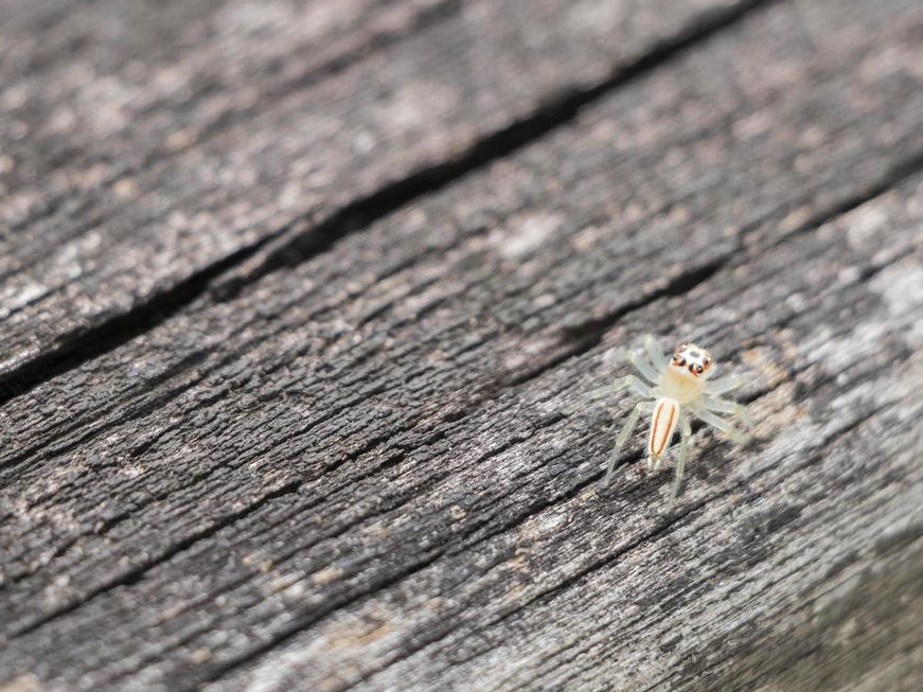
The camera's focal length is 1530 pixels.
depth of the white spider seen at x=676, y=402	0.105 metres.
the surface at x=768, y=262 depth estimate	0.100 metres.
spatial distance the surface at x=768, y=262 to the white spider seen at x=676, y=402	0.012 metres.
